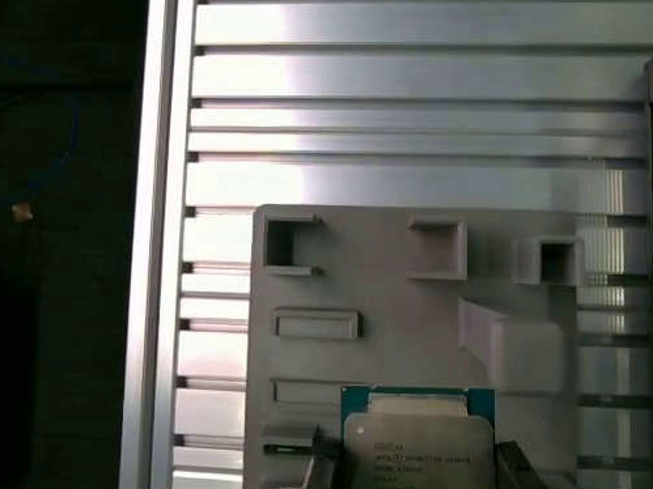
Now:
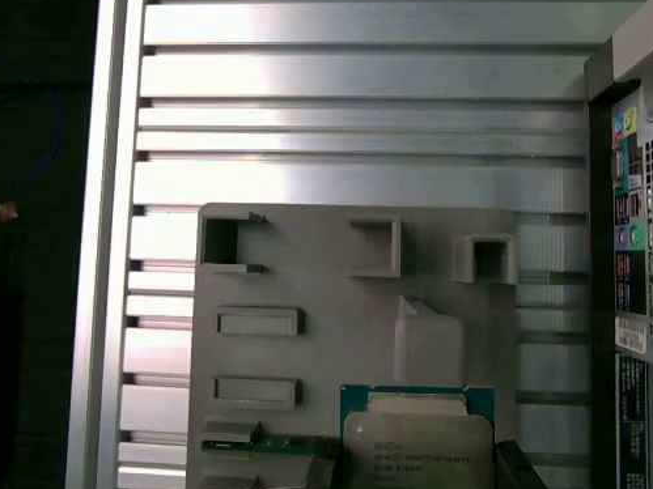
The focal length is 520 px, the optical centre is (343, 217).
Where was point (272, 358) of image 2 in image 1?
[330, 362]
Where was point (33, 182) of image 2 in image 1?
[48, 183]
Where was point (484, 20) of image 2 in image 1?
[540, 20]
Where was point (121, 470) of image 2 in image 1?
[175, 474]
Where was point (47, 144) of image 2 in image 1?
[63, 145]
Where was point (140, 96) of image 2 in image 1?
[192, 96]
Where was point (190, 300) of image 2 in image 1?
[244, 302]
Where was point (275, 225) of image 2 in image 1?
[331, 227]
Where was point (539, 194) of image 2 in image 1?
[597, 195]
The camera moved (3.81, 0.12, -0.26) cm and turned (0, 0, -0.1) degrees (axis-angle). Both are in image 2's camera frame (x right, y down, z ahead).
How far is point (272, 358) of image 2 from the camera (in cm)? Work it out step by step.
Same point in image 1: (330, 362)
Lens distortion: small
Without the rotation = (330, 362) rotated by (0, 0, 0.1) degrees = (330, 362)
Parallax in x = 330 - 272 = 58 px
Pixels from centre = 330 - 343 = -13 px
Depth = (focal length * move right - pixels from centre * move ahead) / parallax = (520 * 3.81 - (-13) * (-0.26)) / 58 = (1981.2 - 3.38) / 58 = 1977.82 / 58 = 34.1 cm
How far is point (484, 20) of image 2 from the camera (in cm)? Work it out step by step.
Same point in image 1: (540, 20)
Lens distortion: small
Without the rotation = (540, 20) rotated by (0, 0, 0.1) degrees = (540, 20)
Parallax in x = 540 - 484 = 56 px
Pixels from centre = 540 - 343 = 197 px
Depth = (focal length * move right - pixels from centre * move ahead) / parallax = (520 * 3.81 - 197 * (-0.26)) / 56 = (1981.2 - (-51.22)) / 56 = 2032.42 / 56 = 36.3 cm
